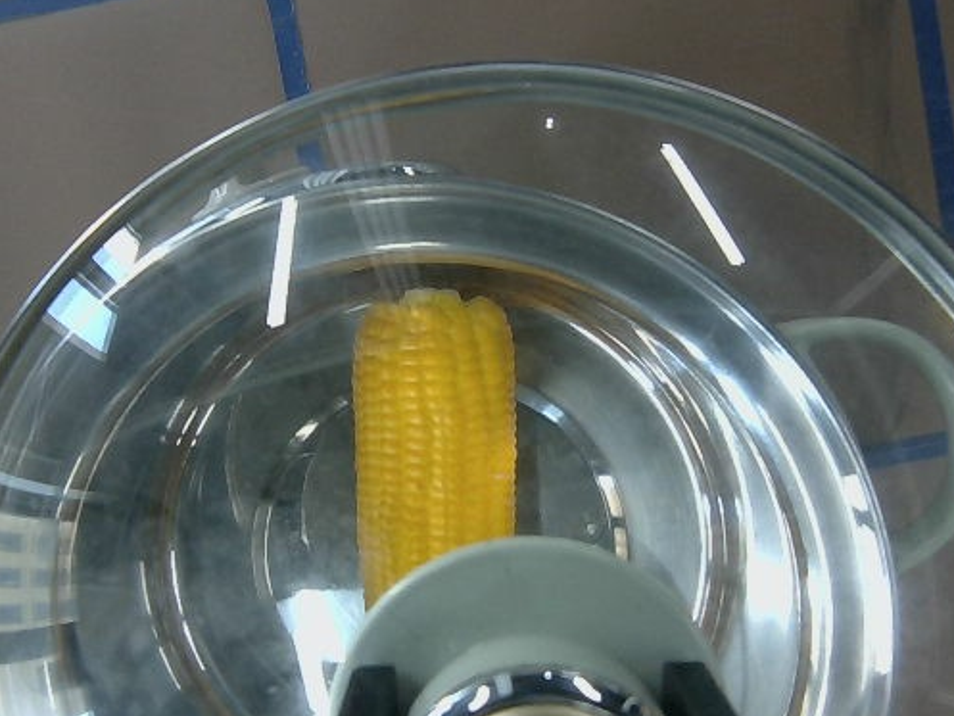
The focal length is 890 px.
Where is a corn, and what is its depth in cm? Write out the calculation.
Pixel: (432, 354)
Opposite edges: (355, 448), (514, 443)
Span in the image = sqrt((514 - 355)^2 + (448 - 443)^2) = 159 px
Real span ≈ 4.9 cm
Depth = focal length * real span / span in the image = 890 * 4.9 / 159 = 27.4 cm
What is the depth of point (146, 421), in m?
0.251
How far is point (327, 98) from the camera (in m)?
0.194
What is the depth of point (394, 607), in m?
0.159
